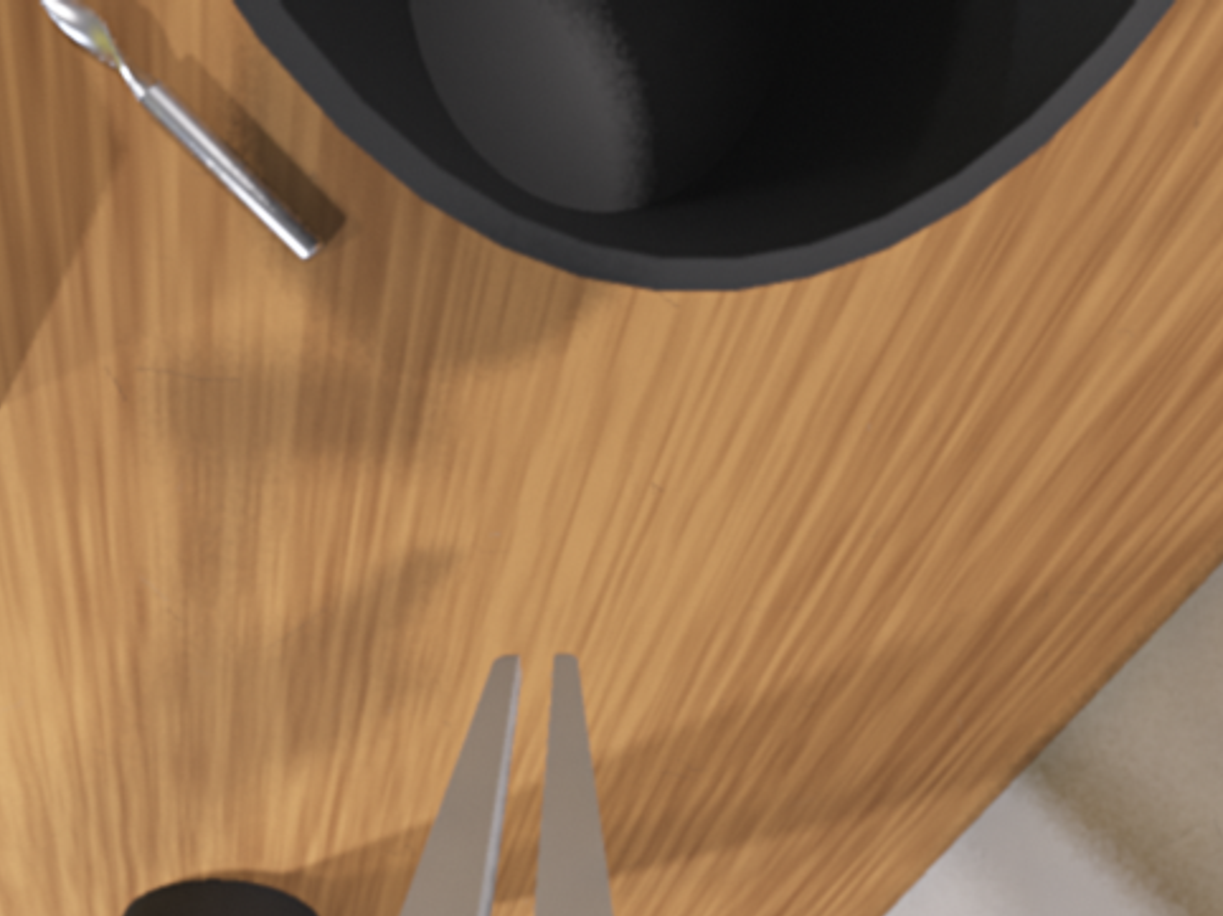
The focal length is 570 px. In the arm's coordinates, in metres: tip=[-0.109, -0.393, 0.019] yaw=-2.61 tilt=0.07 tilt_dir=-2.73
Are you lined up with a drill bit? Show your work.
Drill bit: pixel (191, 130)
Going straight down, the gripper lands at: (538, 446)
Gap right in the picture ≈ -0.068 m
Gap up in the picture ≈ 0.081 m
Picture right, in the arm's axes = (cos(yaw), sin(yaw)) = (cos(-2.61), sin(-2.61)) = (-0.862, -0.507)
Picture up, in the arm's axes = (-sin(yaw), cos(yaw)) = (0.507, -0.862)
Move = gap right × picture right + gap up × picture up = -0.068 × (-0.862, -0.507) + 0.081 × (0.507, -0.862) = (0.100, -0.035) m
Target = tip + move = (-0.109, -0.393) + (0.100, -0.035) = (-0.009, -0.428) m
Length of the move = √(0.100² + (-0.035)²) = 0.106 m
Lined up (within 0.02 m)? 0.106 ≥ 0.02, so no
